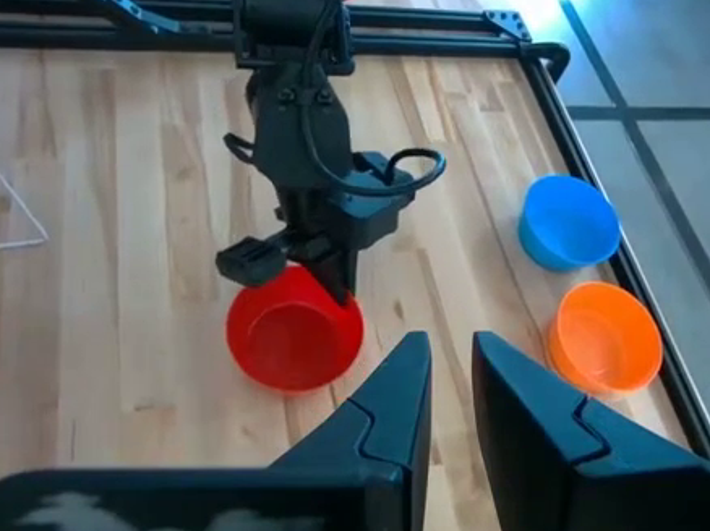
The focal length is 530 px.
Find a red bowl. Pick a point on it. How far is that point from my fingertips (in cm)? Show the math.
Where the fingertips would meet: pixel (464, 361), depth ~ 10.9 cm
Red bowl: pixel (294, 335), depth ~ 49.9 cm
Forward = object depth - fingertip depth = 49.9 - 10.9 = 39.0 cm
Right of the fingertips ~ -12.3 cm
Down from the fingertips ~ 4.2 cm
Distance = sqrt(forward**2 + right**2 + down**2) = sqrt(39.0**2 + (-12.3)**2 + 4.2**2) = 41.1 cm
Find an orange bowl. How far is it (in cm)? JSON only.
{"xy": [603, 335], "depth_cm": 58.7}
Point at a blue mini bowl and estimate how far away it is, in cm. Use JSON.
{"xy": [568, 222], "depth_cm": 64.2}
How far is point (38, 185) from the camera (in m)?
0.51
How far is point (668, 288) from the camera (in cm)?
183.1
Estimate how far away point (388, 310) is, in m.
0.54
